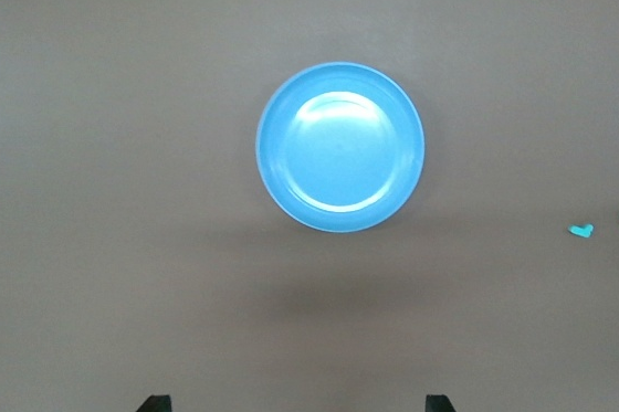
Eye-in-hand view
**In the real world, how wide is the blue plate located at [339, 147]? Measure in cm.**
19.9 centimetres

